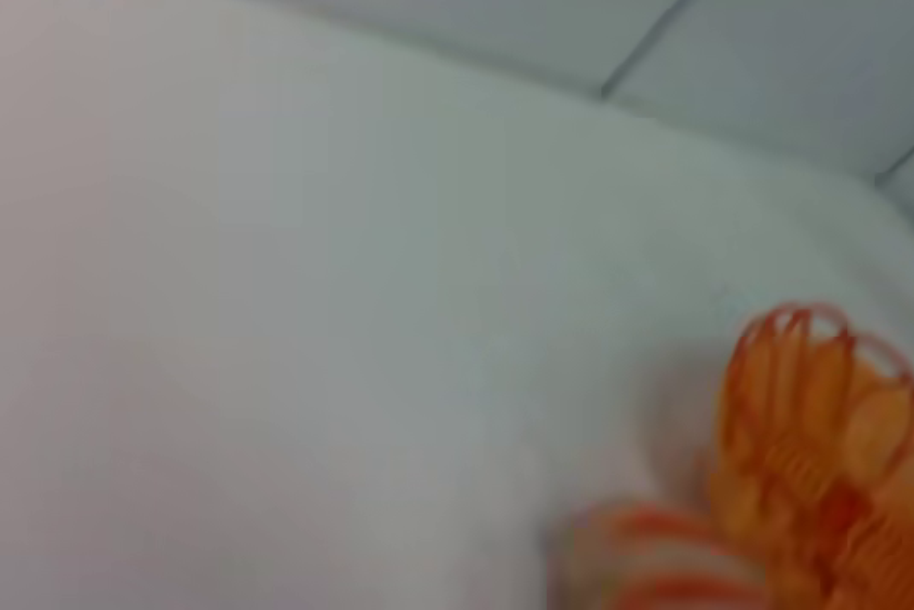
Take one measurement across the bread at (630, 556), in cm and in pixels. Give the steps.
Actual span ≈ 5.0 cm
Endpoints: (549, 556), (735, 556)
Apparent span = 735 - 549 = 186 px
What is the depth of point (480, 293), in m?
0.357
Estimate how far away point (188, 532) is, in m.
0.211
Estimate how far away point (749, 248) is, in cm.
57.8
